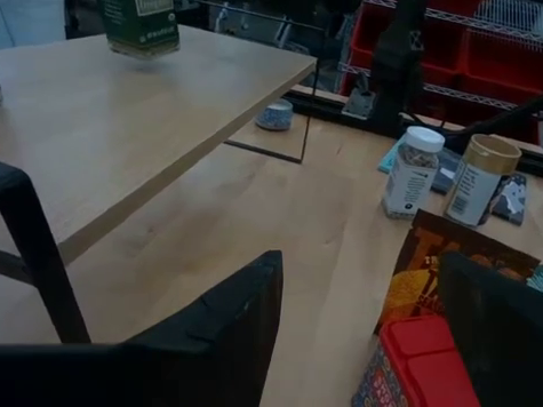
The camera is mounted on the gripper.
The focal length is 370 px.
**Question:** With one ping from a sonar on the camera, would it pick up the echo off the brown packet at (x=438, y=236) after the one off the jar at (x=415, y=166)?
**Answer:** No

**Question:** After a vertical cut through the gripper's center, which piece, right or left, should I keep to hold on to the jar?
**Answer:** Right

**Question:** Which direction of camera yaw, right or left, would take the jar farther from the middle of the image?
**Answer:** Left

